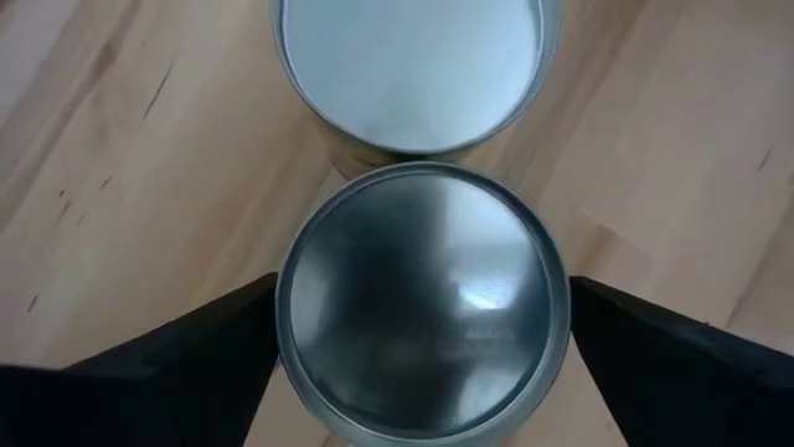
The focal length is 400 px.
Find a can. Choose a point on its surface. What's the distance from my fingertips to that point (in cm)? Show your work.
Where the fingertips would meet: pixel (437, 298), depth ≈ 11.0 cm
Can: pixel (417, 72), depth ≈ 8.6 cm
Ahead = object depth − fingertip depth = 8.6 − 11.0 = -2.4 cm
Right of the fingertips ≈ -0.6 cm
Down from the fingertips ≈ -5.2 cm
Total distance = √(ahead² + right² + down²) = √((-2.4)² + (-0.6)² + (-5.2)²) = 5.8 cm
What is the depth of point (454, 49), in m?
0.087
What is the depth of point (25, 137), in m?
0.172
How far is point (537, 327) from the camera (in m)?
0.088
